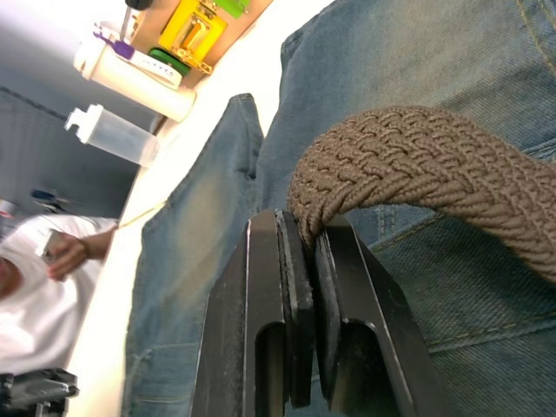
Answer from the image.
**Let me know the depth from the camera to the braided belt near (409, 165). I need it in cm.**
6.6 cm

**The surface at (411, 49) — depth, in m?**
0.191 m

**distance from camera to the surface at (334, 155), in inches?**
2.9 in

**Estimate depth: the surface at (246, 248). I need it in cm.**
7.0 cm

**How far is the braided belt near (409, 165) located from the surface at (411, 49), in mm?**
156 mm

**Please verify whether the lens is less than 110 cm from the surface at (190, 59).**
Yes

